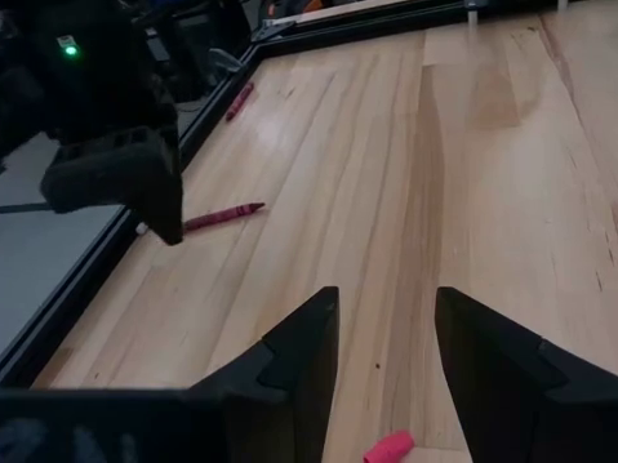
Input: Left of the end effector or right of it, where's the pink-red crayon at (241, 210)?
A: right
B: left
Output: B
Input: What distance is the pink stub from the robot's fingertips?
A: 566 mm
B: 261 mm
C: 56 mm
D: 121 mm
Output: D
Input: If the end effector travels 350 mm straight along where it's pointed, does it stop short of the pink-red crayon at (241, 210)?
A: No
B: Yes
Output: A
